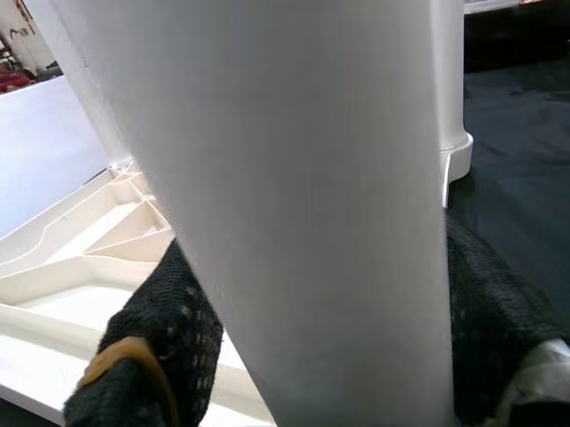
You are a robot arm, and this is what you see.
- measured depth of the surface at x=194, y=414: 0.064m
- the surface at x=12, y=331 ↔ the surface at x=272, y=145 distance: 0.307m
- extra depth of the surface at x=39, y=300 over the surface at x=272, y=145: 0.239m
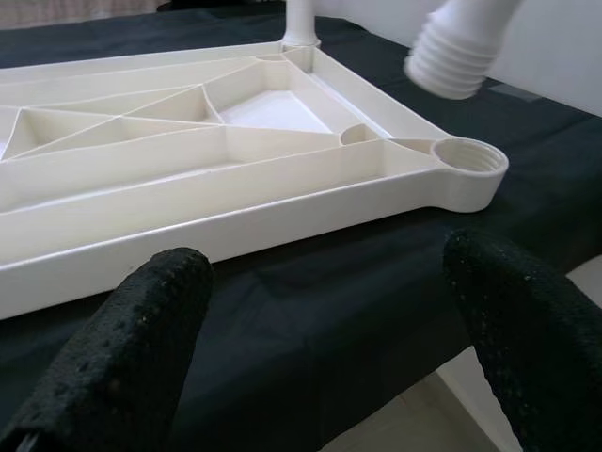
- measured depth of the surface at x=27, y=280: 0.166m
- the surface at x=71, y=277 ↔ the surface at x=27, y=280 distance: 0.017m
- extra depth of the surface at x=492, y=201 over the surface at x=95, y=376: 0.217m
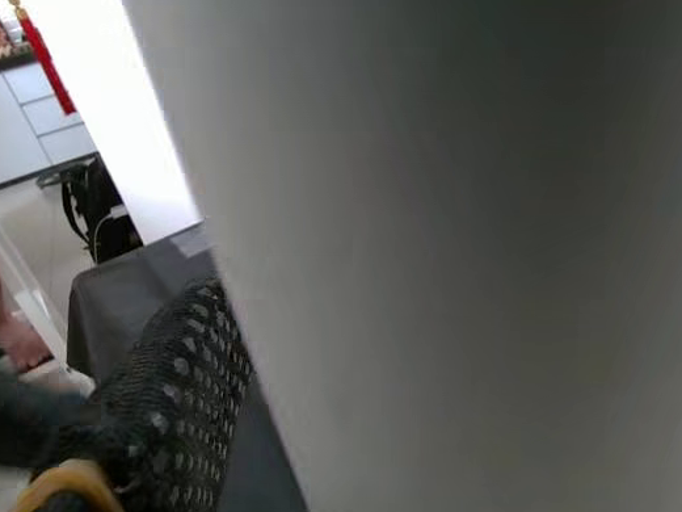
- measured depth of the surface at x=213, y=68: 0.043m
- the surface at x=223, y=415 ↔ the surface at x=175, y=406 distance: 0.010m
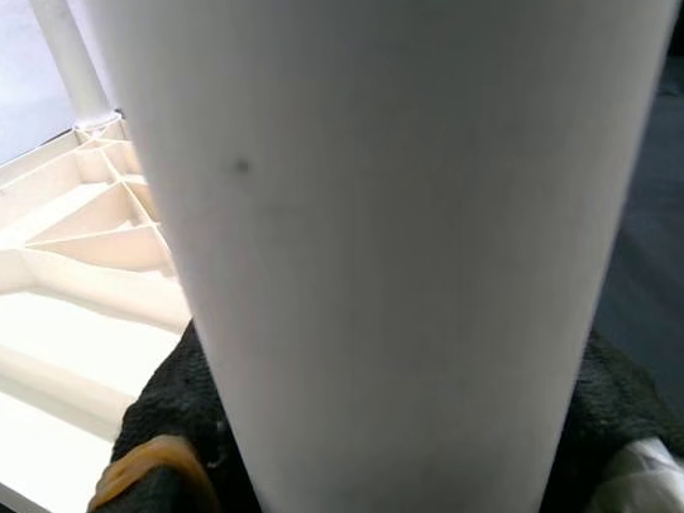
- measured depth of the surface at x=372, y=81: 0.039m
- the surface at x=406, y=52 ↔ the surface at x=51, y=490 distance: 0.237m
